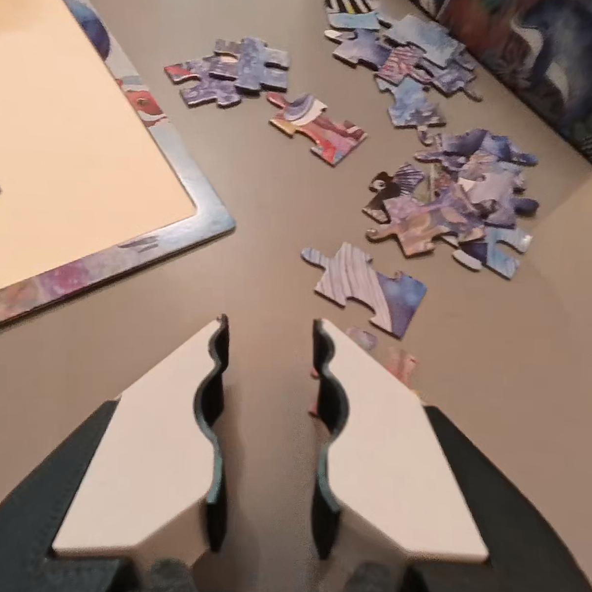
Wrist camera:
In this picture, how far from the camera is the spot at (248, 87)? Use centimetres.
25.1 cm
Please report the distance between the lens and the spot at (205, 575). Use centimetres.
12.4 cm
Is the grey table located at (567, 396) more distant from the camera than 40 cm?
no
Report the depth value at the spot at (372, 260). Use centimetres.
20.7 cm
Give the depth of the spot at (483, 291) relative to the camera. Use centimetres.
20.8 cm
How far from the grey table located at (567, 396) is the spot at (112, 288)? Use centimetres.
21.3 cm
